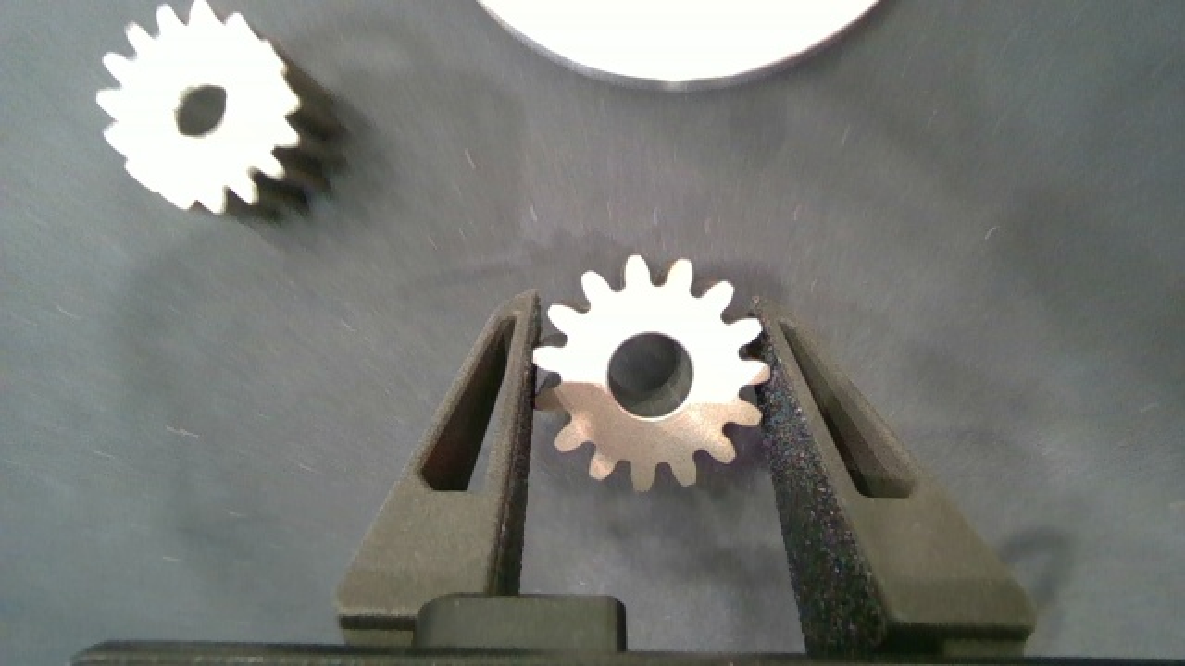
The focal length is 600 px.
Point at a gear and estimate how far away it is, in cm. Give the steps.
Position in the image: (648, 431)
Edge pixels: (637, 255), (662, 463)
Span in the image = sqrt((662 - 637)**2 + (463 - 255)**2) = 209 px
Physical span ~ 3.8 cm
Depth = focal length * physical span / span in the image = 600 * 3.8 / 209 = 10.9 cm
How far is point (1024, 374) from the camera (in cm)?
15.4
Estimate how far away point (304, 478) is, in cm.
15.7
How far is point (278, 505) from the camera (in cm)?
15.8
